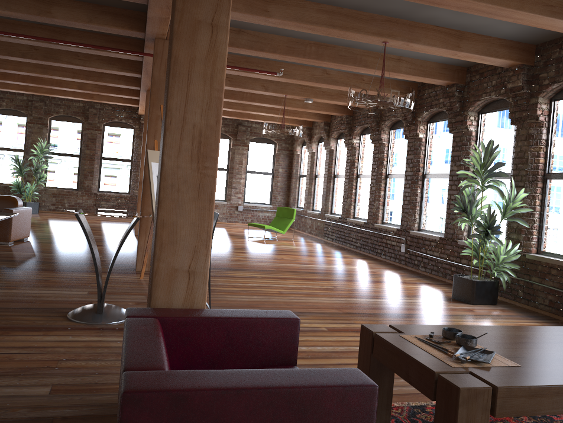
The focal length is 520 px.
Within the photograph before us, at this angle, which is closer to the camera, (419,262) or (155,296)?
(155,296)

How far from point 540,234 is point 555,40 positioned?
8.00ft

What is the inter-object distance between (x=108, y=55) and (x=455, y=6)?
18.2 feet

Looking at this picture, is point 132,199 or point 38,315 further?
point 132,199

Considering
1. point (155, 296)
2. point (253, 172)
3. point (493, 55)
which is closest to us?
point (155, 296)

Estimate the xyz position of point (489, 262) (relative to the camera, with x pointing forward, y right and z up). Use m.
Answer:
(6.68, 2.66, -0.65)

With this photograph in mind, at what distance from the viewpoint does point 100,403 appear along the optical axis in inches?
114

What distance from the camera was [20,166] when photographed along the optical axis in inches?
555

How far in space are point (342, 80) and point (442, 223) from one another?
3.01 m

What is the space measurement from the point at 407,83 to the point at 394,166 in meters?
1.89

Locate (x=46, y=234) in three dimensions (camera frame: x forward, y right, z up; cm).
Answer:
(1009, -450, -43)

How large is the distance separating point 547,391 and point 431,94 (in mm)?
7641

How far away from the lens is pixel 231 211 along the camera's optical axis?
54.6 feet

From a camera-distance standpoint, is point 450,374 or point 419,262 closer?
point 450,374

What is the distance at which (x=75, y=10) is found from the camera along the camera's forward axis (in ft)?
21.5

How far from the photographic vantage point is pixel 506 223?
23.7 feet

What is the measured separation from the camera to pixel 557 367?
2.37 meters

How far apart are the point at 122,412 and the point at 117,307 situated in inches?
126

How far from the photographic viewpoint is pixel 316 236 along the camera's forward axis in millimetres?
14328

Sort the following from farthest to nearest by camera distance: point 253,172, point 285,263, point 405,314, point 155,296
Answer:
point 253,172 > point 285,263 > point 405,314 > point 155,296

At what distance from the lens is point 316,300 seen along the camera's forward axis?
6.07 meters

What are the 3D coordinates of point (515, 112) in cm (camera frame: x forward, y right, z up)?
(703, 317, 134)

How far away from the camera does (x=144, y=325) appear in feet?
7.64
